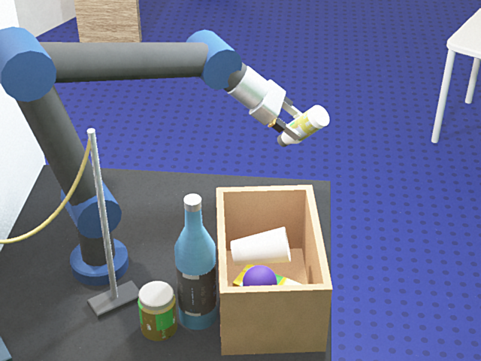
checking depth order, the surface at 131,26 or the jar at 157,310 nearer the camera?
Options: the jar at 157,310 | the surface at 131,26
the jar at 157,310
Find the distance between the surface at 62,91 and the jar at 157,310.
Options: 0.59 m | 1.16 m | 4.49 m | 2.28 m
2.28 m
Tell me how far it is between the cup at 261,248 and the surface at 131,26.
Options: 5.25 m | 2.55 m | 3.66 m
2.55 m
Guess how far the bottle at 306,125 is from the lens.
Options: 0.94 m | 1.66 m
1.66 m
